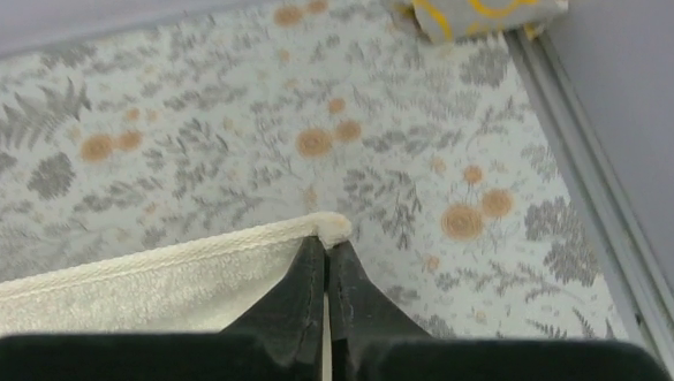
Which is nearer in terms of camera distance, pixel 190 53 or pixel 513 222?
pixel 513 222

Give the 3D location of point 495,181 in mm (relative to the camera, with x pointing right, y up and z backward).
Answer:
(162, 10, -512)

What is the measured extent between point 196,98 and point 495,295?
408 mm

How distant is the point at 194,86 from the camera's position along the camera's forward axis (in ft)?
2.023

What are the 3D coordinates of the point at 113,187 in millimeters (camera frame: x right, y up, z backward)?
(-254, 4, -564)

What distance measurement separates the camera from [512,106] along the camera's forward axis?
0.549 metres

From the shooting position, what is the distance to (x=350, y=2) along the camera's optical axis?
2.125 ft

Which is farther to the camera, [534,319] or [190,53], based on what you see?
[190,53]

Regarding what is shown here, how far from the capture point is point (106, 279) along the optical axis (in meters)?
0.149

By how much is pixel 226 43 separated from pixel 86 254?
1.015 feet

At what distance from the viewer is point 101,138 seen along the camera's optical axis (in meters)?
0.597

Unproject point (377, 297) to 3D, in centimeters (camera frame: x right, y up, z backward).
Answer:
(0.8, -2.0, -9.6)

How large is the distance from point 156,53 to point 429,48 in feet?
1.154

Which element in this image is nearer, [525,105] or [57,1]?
[525,105]

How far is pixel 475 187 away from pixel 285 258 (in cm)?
39.3

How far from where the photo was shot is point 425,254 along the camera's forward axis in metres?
0.487

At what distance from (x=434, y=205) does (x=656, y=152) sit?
0.691 ft

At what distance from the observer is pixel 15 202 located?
0.570m

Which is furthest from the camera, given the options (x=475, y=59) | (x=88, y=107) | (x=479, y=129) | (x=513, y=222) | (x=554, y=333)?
(x=88, y=107)

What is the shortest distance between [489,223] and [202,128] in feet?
1.111

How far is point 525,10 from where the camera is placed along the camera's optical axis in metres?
0.555

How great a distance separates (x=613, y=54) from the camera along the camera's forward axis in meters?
0.506

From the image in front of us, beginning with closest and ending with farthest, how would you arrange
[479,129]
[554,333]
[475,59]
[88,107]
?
[554,333] < [479,129] < [475,59] < [88,107]
